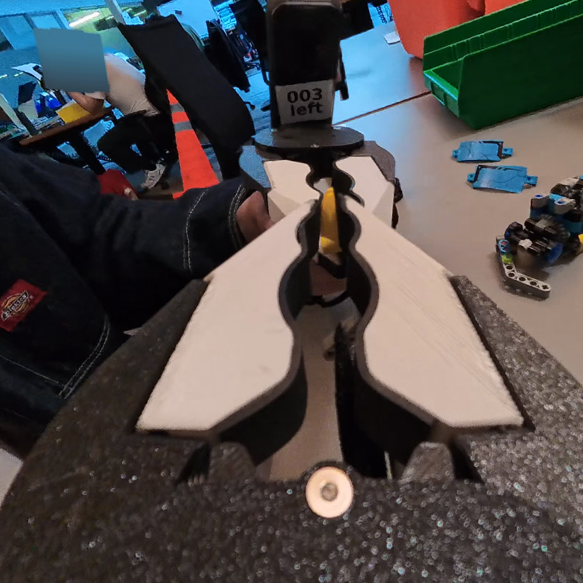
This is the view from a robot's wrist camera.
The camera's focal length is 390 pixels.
Q: Compute the depth of the point at 110,219 in camera coordinates.
[A] 10.1cm
[B] 41.4cm
[C] 25.8cm
[D] 16.1cm
A: B
Q: Tell me the distance between the camera and the point at 266,310.
[A] 8.8cm
[B] 14.4cm
A: A
Q: Out of the point at 70,306 and the point at 509,129, which is closer in?
[A] the point at 509,129
[B] the point at 70,306
A: B
Q: closer one? the point at 319,337 / the point at 535,379
[A] the point at 319,337
[B] the point at 535,379
A: B
